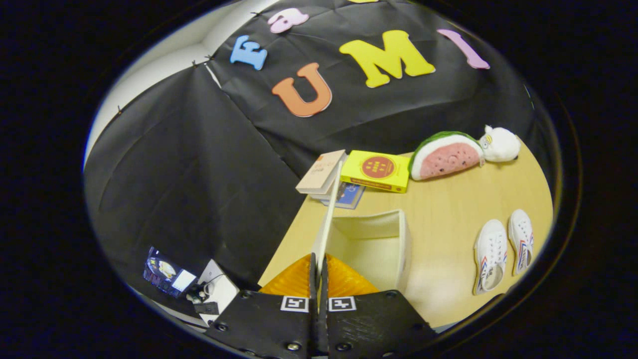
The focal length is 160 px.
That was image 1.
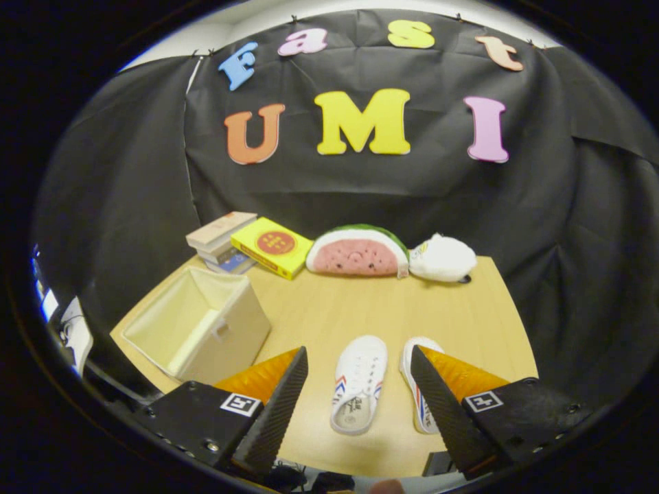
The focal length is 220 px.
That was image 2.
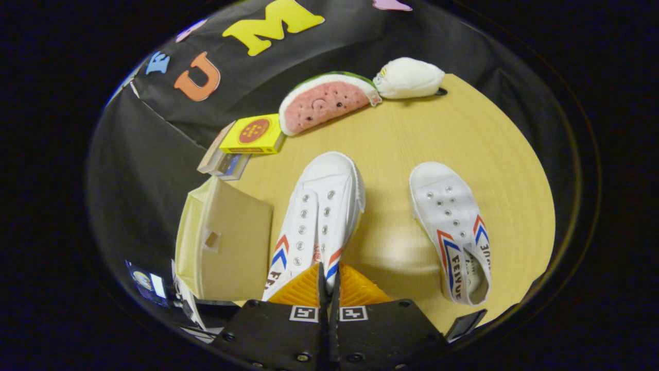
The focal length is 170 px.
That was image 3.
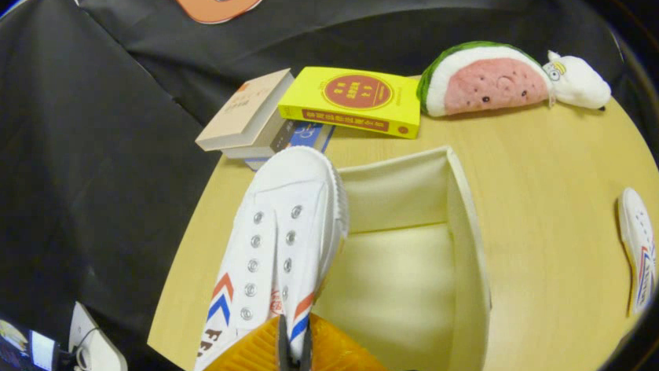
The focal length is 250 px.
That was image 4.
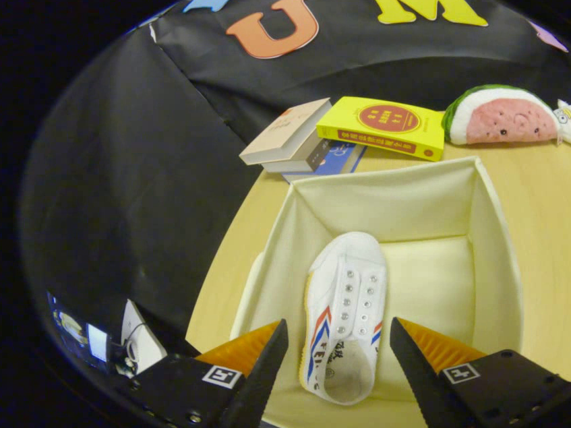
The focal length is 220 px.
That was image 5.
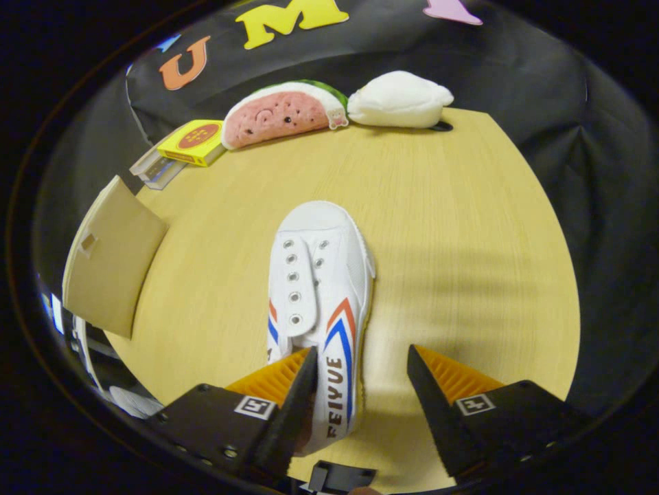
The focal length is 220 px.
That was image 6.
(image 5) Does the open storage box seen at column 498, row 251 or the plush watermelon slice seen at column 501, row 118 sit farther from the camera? The plush watermelon slice
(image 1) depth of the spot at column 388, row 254 37.9 cm
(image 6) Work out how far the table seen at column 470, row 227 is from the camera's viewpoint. 20.3 cm
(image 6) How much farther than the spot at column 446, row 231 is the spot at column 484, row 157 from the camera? 4.9 cm
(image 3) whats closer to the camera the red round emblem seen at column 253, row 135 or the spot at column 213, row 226 The spot at column 213, row 226
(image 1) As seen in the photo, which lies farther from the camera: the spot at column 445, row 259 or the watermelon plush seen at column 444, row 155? The watermelon plush seen at column 444, row 155
